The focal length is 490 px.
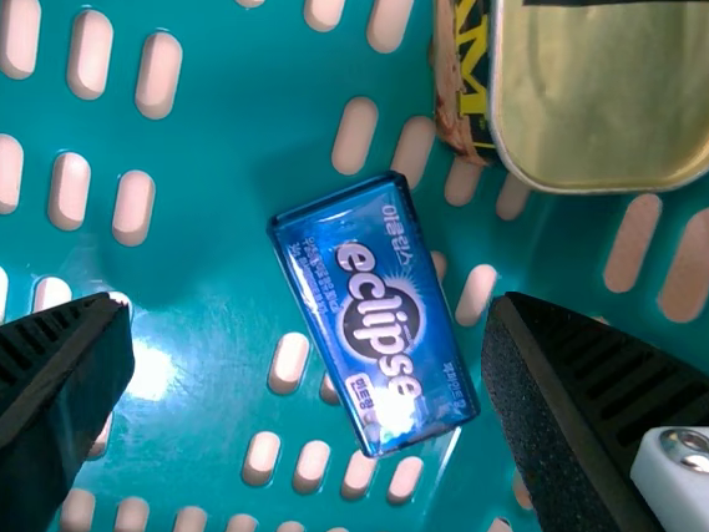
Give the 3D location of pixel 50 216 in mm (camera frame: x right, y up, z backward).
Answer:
(-87, 14, -136)

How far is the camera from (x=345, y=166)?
0.473 ft

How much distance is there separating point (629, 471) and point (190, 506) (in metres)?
0.152

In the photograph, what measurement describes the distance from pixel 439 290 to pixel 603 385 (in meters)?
0.056

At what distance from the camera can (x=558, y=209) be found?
0.506 ft

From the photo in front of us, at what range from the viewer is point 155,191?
138mm

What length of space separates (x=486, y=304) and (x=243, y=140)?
0.309 ft

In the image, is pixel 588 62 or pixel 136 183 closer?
pixel 588 62

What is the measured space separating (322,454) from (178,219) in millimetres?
94

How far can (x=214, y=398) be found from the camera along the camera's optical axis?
0.159 m

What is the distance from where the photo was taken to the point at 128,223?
0.458 feet

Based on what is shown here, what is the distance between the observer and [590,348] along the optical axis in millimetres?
93

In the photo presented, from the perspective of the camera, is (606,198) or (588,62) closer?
(588,62)

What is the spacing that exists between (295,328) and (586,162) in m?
0.096

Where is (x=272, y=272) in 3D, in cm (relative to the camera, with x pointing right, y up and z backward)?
(-2.5, -0.2, -15.0)

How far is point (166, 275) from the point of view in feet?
0.478

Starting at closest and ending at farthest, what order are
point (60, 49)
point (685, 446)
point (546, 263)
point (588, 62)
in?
point (685, 446) → point (588, 62) → point (60, 49) → point (546, 263)

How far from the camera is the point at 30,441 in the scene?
7.4 cm

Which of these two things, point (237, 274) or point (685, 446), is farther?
point (237, 274)

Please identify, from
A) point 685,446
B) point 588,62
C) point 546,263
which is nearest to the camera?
point 685,446

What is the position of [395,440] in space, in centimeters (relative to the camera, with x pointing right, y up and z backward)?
(1.2, -5.2, -14.6)

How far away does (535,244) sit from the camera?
15.9 centimetres

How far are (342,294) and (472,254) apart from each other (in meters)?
0.051
